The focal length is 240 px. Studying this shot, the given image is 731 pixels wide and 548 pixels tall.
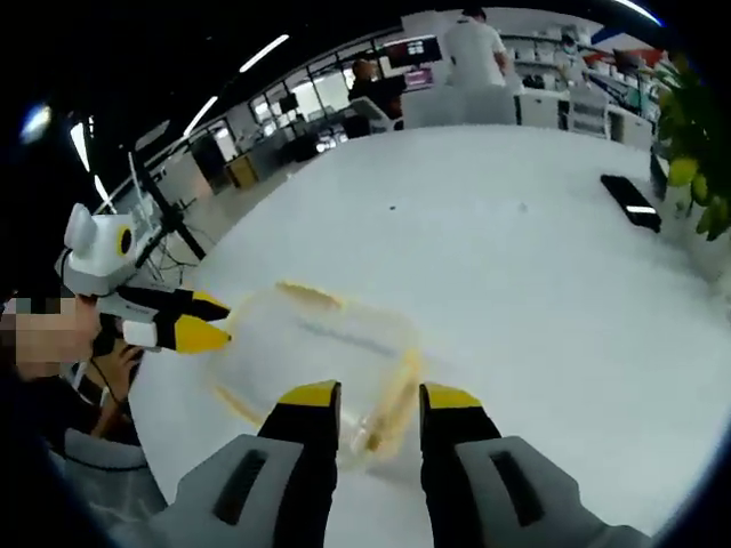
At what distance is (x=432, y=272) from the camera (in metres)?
0.26

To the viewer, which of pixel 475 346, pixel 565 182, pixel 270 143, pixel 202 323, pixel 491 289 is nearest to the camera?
pixel 202 323

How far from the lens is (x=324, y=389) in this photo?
0.321ft

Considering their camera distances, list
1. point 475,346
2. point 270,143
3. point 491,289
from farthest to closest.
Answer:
point 270,143
point 491,289
point 475,346

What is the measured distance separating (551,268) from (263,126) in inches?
232.74

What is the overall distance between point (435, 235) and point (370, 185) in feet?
0.79

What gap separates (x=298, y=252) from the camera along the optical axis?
0.38 meters

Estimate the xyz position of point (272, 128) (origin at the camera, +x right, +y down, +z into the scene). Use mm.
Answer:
(-2319, -3339, 4298)

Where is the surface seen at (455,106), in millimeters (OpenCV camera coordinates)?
(290, -632, 697)

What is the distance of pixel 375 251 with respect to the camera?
319 mm

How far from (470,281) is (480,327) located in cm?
5.6

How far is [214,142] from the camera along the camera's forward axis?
392.0 centimetres

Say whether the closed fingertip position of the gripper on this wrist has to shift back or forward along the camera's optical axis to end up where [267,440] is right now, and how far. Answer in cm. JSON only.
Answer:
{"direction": "back", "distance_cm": 7.4}

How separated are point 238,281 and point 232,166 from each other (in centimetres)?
506.4

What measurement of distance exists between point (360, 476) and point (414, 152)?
65.8 cm

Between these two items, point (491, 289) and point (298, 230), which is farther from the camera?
point (298, 230)

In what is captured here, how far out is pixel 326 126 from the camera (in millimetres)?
4330

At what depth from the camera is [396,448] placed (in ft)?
0.50

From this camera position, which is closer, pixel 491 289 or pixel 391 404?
pixel 391 404

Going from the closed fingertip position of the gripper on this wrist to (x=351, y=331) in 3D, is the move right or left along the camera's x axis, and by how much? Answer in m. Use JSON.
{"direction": "left", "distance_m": 0.037}

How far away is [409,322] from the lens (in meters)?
0.23

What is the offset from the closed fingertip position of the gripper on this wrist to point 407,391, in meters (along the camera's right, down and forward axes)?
(0.014, 0.037, 0.055)

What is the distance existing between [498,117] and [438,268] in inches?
30.59

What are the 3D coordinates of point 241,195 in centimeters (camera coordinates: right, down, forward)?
(-254.1, -155.2, 388.0)

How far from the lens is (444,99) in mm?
697

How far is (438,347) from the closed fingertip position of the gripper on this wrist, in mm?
86

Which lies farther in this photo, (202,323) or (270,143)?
(270,143)
